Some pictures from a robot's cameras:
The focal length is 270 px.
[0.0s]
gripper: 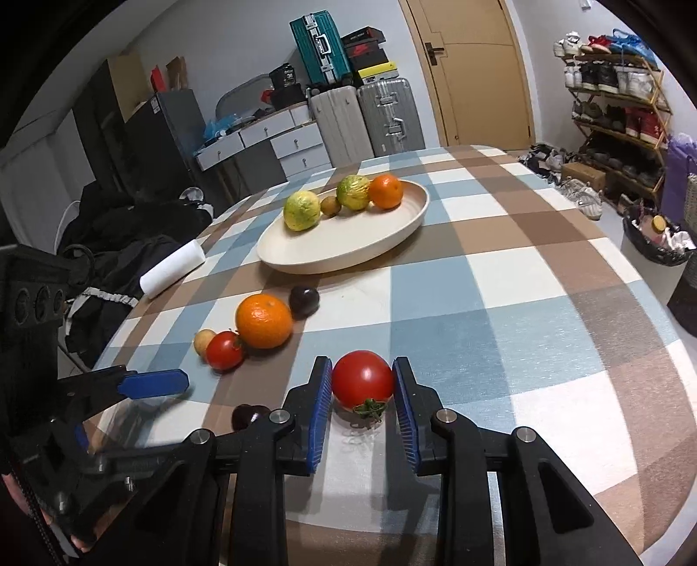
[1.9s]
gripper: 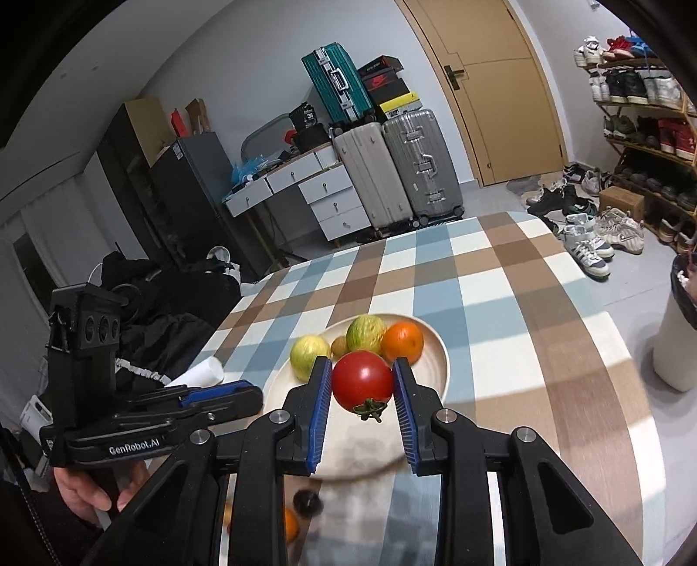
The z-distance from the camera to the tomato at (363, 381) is 4.6 in.
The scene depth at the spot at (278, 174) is 65.3 in.
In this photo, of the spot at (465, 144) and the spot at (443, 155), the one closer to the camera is the spot at (443, 155).
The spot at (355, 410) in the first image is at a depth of 4.6 in.
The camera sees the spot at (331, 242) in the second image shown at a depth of 83.6 in.
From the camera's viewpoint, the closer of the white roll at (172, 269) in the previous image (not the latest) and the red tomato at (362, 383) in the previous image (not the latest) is the red tomato.
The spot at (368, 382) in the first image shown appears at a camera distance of 4.6 in.
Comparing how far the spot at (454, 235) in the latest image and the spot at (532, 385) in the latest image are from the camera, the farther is the spot at (454, 235) in the latest image.
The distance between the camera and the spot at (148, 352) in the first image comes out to 9.6 in.
